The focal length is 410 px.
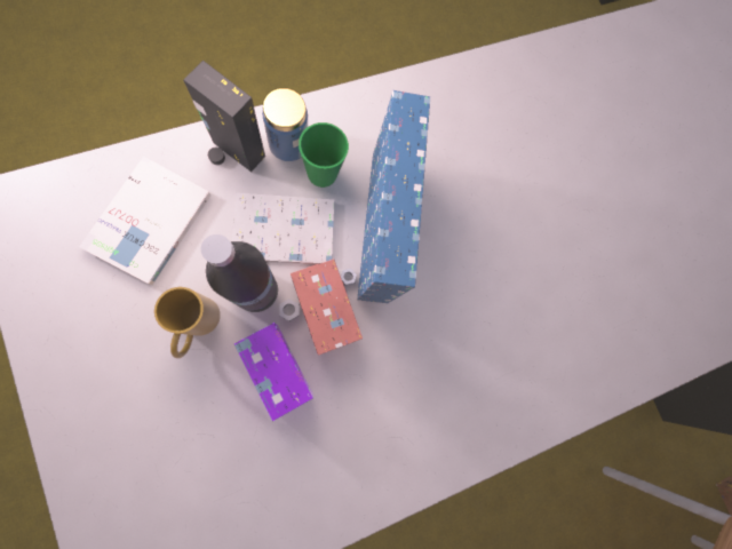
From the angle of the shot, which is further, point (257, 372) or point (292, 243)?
point (292, 243)

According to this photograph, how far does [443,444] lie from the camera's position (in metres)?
0.704

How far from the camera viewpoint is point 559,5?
5.691 ft

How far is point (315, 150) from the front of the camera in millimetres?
726

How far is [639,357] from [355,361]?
53.7cm

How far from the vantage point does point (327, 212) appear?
0.739m

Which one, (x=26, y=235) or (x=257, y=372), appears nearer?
(x=257, y=372)

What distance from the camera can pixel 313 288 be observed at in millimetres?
650

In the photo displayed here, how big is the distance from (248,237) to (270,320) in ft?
0.487

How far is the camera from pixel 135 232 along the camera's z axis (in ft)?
2.238

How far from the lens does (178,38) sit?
148.9cm

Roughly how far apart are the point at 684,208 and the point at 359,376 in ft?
2.444

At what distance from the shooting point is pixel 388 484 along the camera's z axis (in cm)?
68.1

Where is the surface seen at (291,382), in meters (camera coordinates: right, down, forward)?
(-0.112, 0.162, 0.622)

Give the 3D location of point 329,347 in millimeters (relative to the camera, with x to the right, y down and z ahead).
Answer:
(-55, 112, 638)

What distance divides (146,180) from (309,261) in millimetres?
304

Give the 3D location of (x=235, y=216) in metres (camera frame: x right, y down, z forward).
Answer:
(-0.226, -0.100, 0.716)

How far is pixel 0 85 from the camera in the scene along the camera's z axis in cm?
137.8

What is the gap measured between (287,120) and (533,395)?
0.626 m

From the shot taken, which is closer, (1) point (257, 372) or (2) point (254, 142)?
(1) point (257, 372)

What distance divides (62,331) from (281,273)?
35.4 centimetres
